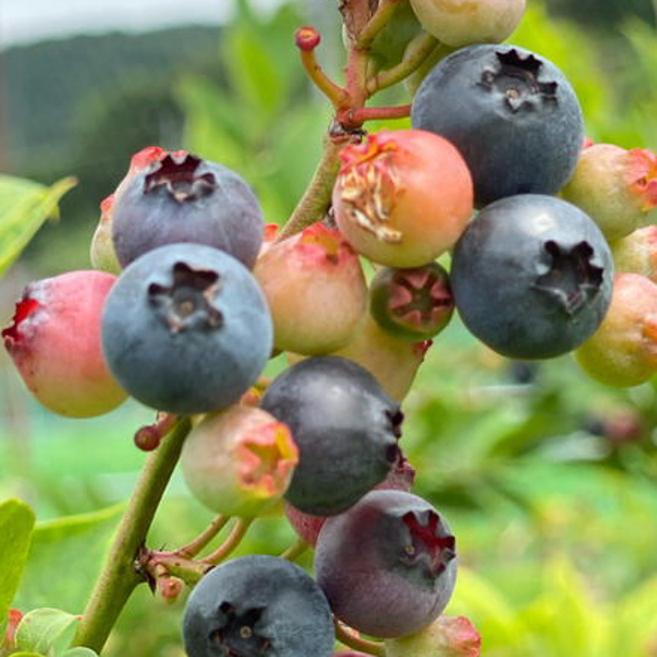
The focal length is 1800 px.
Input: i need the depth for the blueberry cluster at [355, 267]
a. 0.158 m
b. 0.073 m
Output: a. 0.158 m
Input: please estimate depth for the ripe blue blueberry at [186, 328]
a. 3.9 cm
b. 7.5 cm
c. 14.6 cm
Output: c. 14.6 cm
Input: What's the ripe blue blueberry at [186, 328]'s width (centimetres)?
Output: 1.4 cm.
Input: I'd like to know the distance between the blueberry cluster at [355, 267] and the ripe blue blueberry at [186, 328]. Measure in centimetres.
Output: 1.9 cm.
